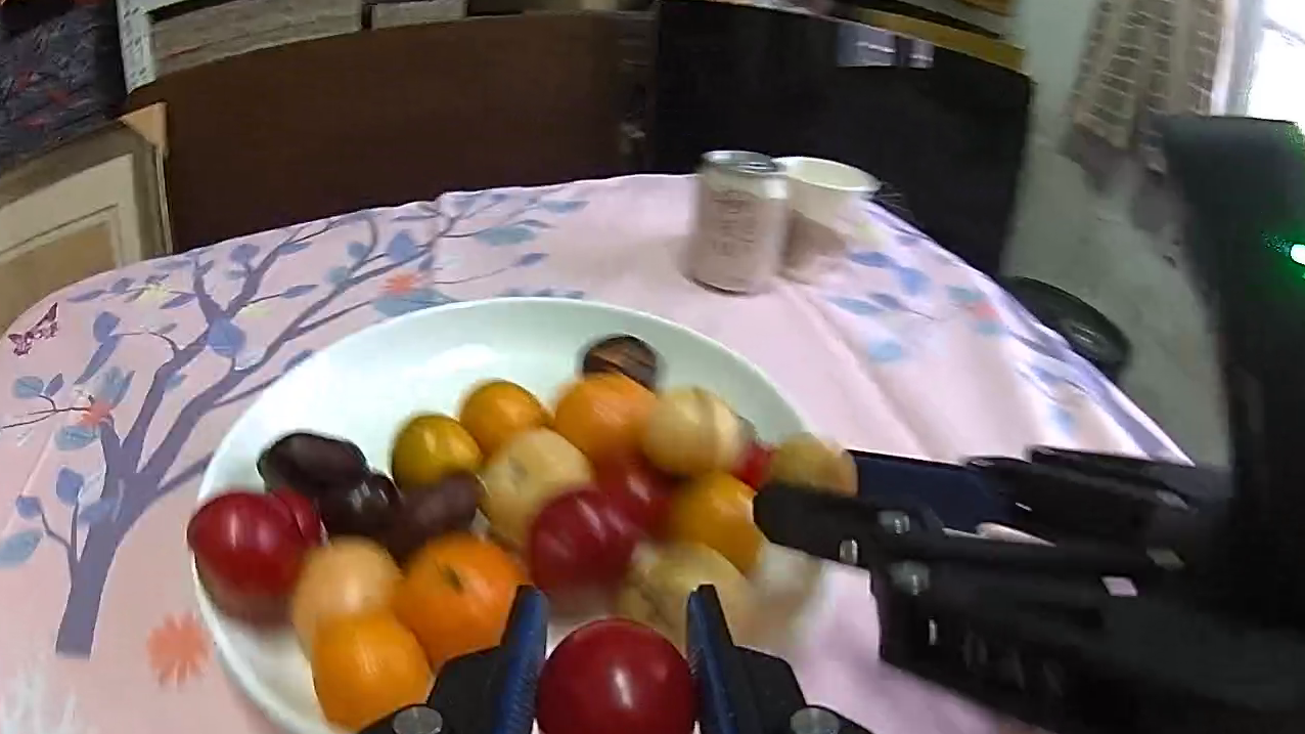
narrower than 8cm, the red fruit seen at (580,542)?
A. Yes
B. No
A. Yes
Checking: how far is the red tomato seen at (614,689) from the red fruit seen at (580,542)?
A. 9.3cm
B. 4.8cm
A. 9.3cm
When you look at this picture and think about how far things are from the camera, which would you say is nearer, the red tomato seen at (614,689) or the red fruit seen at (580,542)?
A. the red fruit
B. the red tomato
B. the red tomato
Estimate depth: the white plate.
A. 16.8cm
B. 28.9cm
B. 28.9cm
